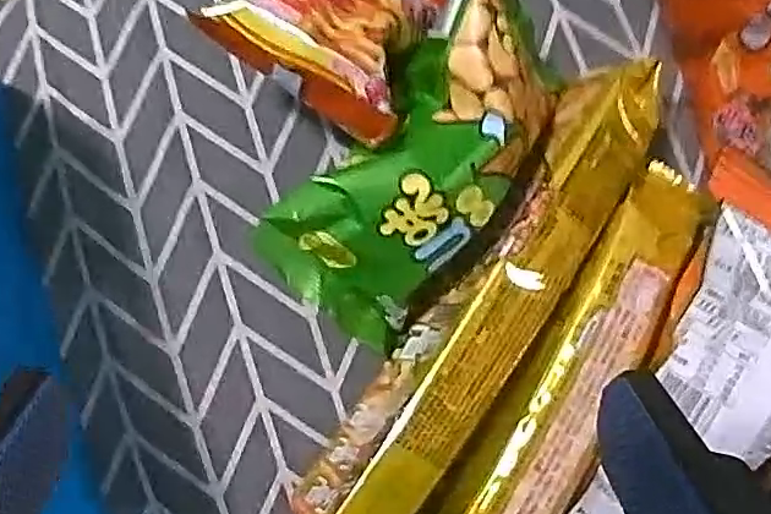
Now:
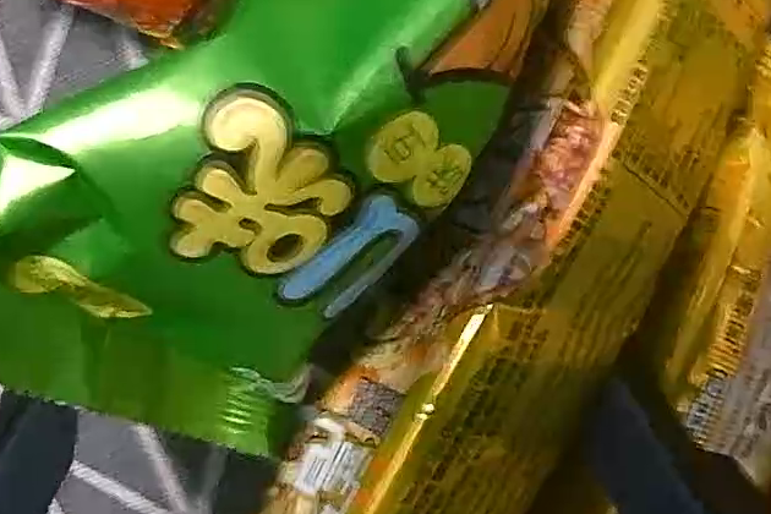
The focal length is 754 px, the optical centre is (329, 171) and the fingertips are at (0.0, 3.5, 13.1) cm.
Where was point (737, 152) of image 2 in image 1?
[620, 210]
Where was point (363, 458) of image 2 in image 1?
[439, 336]
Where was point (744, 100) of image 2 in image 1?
[627, 188]
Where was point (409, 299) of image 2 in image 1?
[466, 264]
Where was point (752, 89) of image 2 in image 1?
[631, 183]
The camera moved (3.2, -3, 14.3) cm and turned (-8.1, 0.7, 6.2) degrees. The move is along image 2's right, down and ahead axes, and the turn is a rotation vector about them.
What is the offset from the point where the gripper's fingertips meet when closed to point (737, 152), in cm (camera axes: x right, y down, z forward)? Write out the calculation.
Same point in image 1: (620, 210)
Lens distortion: too large to triangulate
Depth by eye ≈ 11.2 cm
Right of the camera ≈ 6.8 cm
Down from the camera ≈ -0.3 cm
From the fingertips = (right, down, depth) − fingertips = (6.8, -0.3, 11.2) − (0.0, 3.5, 13.1) = (6.8, -3.8, -1.9) cm
Between the fingers? no
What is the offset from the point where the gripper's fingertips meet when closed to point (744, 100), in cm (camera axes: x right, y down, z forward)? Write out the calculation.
Same point in image 1: (627, 188)
Lens distortion: too large to triangulate
Depth by eye ≈ 11.4 cm
Right of the camera ≈ 7.1 cm
Down from the camera ≈ -1.2 cm
From the fingertips = (right, down, depth) − fingertips = (7.1, -1.2, 11.4) − (0.0, 3.5, 13.1) = (7.1, -4.7, -1.7) cm
Between the fingers? no
